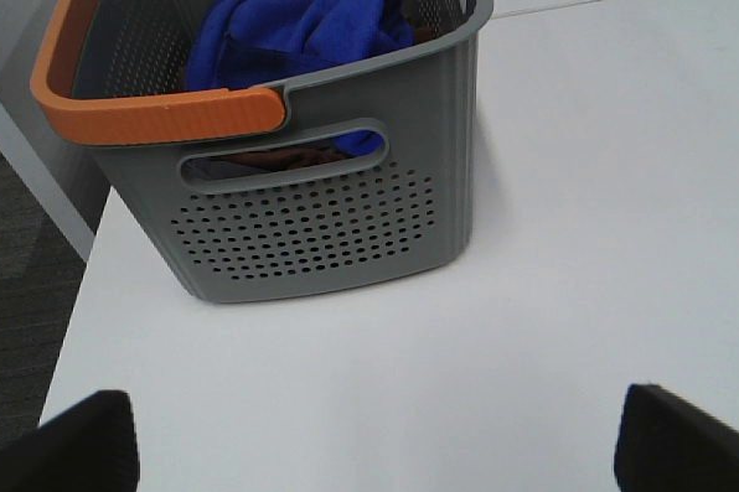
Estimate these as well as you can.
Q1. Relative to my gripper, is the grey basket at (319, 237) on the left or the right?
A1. left

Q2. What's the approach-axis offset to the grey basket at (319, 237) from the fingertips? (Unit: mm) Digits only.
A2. 288

